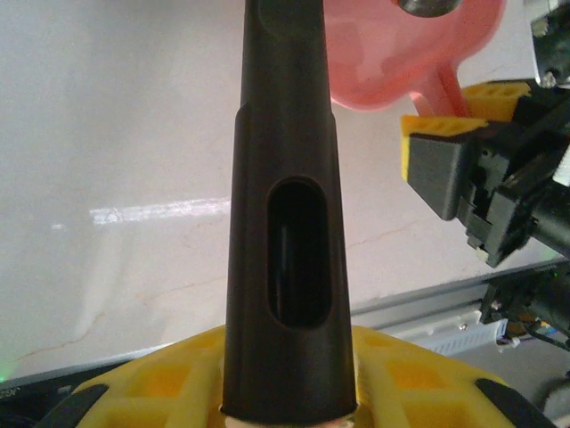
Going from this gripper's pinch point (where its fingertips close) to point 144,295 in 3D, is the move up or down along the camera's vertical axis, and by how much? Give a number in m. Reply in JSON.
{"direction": "down", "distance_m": 0.025}

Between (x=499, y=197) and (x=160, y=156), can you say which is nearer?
(x=499, y=197)

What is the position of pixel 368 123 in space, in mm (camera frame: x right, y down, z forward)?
(63, -69, 268)

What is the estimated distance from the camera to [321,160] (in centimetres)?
7.5

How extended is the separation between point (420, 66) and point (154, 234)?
20.6cm

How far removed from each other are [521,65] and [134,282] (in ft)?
1.202

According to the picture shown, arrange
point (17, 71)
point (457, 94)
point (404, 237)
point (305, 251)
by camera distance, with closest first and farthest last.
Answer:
point (305, 251)
point (17, 71)
point (457, 94)
point (404, 237)

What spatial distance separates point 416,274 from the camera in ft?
1.211

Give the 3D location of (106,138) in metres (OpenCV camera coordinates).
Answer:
(-0.104, -0.043, 0.202)

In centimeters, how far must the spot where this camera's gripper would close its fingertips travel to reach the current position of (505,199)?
11.3

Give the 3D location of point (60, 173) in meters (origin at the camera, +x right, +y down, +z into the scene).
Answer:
(-0.130, -0.023, 0.200)

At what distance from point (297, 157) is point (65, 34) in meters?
0.173

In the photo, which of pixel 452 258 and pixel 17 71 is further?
pixel 452 258

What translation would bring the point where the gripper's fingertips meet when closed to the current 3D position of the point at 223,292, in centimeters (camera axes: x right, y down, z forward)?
(-5.2, 2.9, 18.7)

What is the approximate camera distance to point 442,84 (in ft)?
0.688

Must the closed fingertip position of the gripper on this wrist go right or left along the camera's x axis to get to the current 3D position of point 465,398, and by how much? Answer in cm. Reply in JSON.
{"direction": "right", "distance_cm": 2.9}

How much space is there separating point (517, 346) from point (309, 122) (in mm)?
636

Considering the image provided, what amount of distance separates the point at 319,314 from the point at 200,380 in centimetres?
2.6

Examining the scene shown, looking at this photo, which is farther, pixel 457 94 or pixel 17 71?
pixel 457 94

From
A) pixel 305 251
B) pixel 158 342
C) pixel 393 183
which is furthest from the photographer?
pixel 393 183

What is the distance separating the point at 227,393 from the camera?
0.064 metres

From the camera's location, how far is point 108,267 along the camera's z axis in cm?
23.5

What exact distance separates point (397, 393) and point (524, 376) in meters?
0.724

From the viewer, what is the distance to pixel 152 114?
20.7 cm

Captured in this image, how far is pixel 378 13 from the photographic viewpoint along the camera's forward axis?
221 millimetres

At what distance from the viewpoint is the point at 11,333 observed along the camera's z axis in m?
0.227

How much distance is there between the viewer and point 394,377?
2.76 inches
